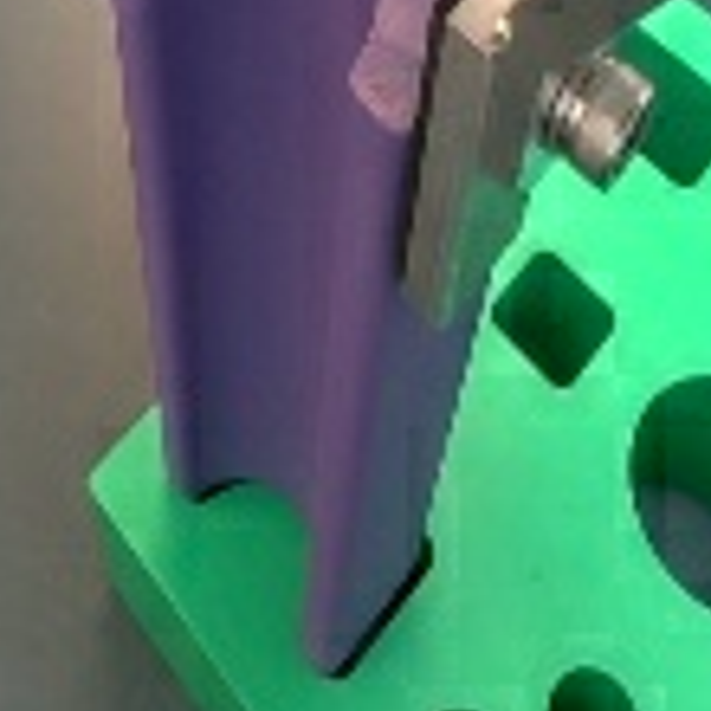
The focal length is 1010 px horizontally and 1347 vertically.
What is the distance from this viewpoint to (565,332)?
31.5 centimetres

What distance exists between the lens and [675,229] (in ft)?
1.00

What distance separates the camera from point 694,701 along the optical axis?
0.25 m

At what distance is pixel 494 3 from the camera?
105mm

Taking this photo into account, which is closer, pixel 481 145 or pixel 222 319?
pixel 481 145

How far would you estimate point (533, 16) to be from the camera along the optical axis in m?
0.10

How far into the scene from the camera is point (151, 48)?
15.2 centimetres

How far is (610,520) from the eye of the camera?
26.7 cm

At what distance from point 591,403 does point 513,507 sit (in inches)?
1.30

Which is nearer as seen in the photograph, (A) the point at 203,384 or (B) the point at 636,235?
(A) the point at 203,384

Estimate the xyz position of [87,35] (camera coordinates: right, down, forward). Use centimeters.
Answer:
(-10.6, -9.5, 38.7)

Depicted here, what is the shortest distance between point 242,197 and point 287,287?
18mm

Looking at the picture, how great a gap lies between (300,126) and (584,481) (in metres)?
0.14

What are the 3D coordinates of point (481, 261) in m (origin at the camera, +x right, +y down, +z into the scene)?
(0.016, -0.009, 0.130)

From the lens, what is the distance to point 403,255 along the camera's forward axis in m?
0.14

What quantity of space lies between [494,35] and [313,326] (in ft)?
0.30

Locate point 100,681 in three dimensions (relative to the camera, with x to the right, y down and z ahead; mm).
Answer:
(-74, 71, 289)

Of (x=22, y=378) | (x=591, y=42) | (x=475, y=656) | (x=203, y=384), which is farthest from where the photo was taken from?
(x=22, y=378)

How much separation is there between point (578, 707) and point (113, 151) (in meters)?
0.21

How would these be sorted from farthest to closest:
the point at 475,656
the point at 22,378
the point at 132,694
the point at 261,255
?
the point at 22,378 → the point at 132,694 → the point at 475,656 → the point at 261,255

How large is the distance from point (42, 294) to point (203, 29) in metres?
0.21

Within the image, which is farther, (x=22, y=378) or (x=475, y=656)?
(x=22, y=378)

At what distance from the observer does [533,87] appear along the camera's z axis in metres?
0.11
